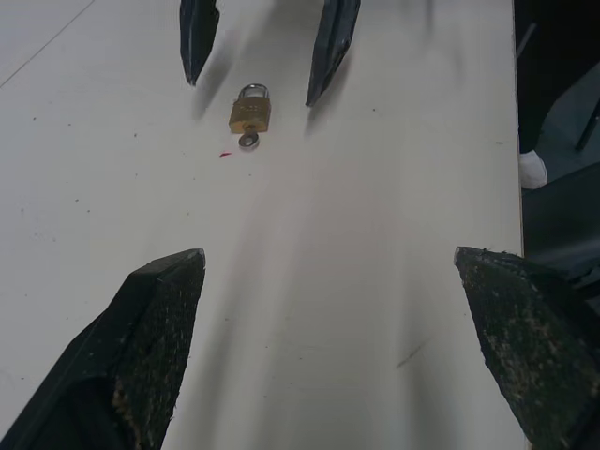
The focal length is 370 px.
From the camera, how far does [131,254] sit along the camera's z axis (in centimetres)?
18.4

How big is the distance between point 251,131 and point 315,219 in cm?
7.3

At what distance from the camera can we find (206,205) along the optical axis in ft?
0.641

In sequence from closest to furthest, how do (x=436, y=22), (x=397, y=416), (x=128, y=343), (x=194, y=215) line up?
(x=128, y=343) < (x=397, y=416) < (x=194, y=215) < (x=436, y=22)

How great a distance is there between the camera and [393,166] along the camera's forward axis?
0.196m

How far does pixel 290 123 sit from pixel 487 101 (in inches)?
4.59

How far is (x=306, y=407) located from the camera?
0.461 feet

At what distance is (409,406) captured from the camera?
0.136 m

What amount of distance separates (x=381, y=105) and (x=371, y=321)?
132 millimetres

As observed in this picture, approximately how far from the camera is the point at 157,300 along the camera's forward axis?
7.1 centimetres

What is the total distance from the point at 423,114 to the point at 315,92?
66mm

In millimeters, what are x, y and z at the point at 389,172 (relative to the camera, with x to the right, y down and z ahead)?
(47, -29, 195)

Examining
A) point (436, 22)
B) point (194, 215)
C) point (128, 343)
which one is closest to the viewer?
point (128, 343)

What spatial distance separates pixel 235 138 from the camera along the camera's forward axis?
21.8 centimetres

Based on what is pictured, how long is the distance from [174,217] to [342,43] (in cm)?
12.4

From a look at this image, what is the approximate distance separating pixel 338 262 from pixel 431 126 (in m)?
0.101

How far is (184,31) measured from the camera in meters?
0.205

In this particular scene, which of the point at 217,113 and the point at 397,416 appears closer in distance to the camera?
the point at 397,416

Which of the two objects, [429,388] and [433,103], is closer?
[429,388]

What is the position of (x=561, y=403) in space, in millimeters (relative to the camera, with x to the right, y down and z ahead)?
(45, 30, 63)

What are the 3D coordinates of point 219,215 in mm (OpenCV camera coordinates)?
(-41, -6, 191)

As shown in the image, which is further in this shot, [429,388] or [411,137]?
[411,137]

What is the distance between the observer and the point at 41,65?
0.936 feet
